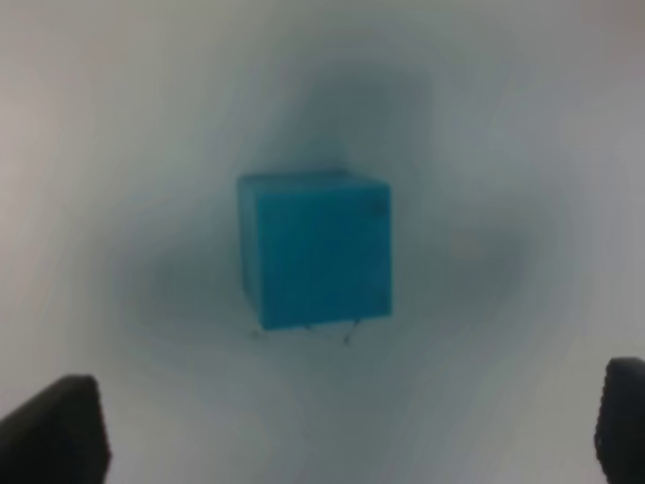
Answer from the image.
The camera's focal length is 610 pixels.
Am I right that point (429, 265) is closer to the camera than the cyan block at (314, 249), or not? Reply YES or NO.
NO

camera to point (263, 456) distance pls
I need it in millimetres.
It's roughly 228 millimetres from the lens.

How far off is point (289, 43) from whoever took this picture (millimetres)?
That's 205 millimetres.

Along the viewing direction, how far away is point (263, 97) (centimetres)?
The depth is 20.5 centimetres.

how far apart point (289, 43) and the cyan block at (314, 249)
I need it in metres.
Approximately 0.077 metres.

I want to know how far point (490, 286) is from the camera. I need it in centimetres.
Estimated at 24.5 centimetres.

